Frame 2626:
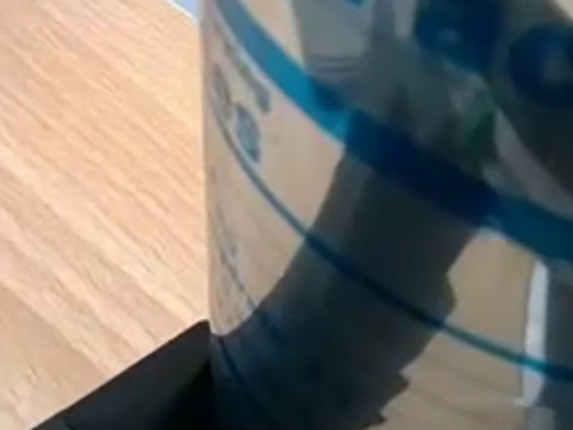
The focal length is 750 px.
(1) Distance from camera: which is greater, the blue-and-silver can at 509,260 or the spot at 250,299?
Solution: The spot at 250,299.
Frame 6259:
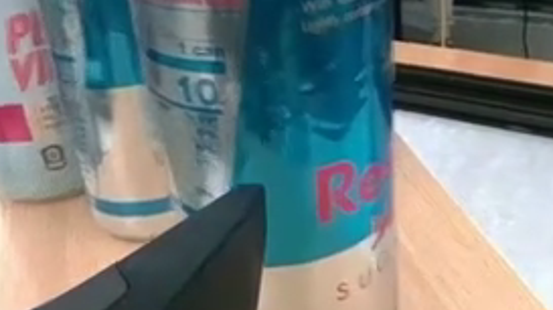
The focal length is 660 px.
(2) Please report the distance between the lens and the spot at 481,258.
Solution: 23.3 centimeters.
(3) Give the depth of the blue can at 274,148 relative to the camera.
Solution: 12.7 centimeters.
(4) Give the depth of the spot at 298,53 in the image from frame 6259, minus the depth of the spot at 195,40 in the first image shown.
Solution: -9.7 centimeters.
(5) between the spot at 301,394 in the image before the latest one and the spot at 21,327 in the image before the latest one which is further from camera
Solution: The spot at 21,327 in the image before the latest one.
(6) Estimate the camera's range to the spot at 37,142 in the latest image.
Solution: 28.0 centimeters.
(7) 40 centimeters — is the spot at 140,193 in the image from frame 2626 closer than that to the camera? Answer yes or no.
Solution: Yes.
